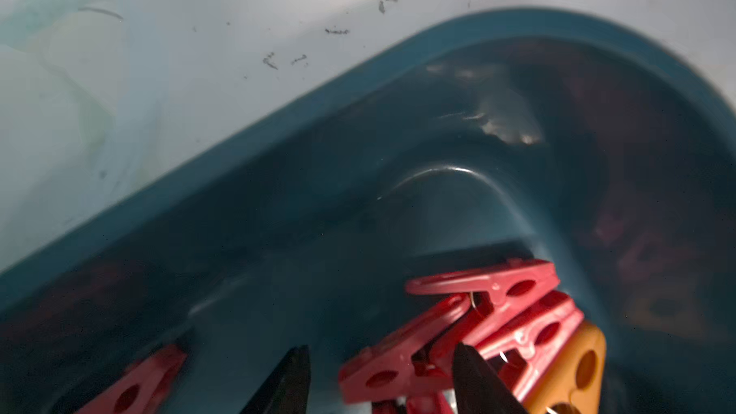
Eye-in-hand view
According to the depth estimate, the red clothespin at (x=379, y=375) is 4 inches from the camera.
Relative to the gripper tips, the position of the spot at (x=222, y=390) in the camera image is lower.
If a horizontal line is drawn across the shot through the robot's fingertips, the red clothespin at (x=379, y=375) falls below it.
